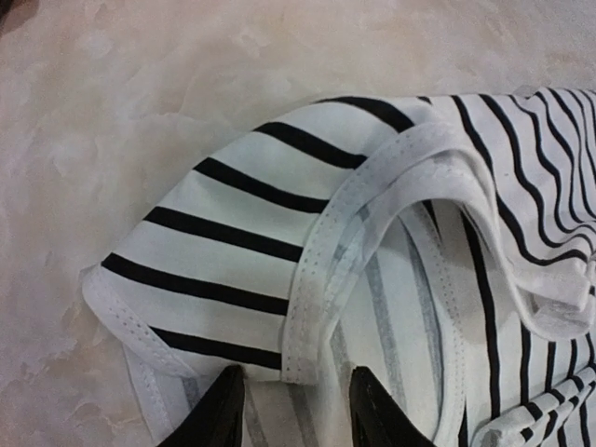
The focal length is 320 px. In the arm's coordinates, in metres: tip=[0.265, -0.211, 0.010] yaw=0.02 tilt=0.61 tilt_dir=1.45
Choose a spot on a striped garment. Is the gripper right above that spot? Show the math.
Striped garment: at (408, 239)
Spot straight below the gripper: (294, 376)
Offset right in the picture: about 0.041 m
Offset up in the picture: about 0.047 m
Picture right, in the arm's axes = (cos(yaw), sin(yaw)) = (cos(0.02), sin(0.02)) = (1.000, 0.020)
Picture up, in the arm's axes = (-sin(yaw), cos(yaw)) = (-0.020, 1.000)
Move = offset right * picture right + offset up * picture up = 0.041 * (1.000, 0.020) + 0.047 * (-0.020, 1.000) = (0.040, 0.048) m
Goal = tip + move = (0.265, -0.211) + (0.040, 0.048) = (0.305, -0.163) m
Length of the move = sqrt(0.040^2 + 0.048^2) = 0.062 m
Lined up (within 0.02 m)? 0.062 >= 0.02, so no
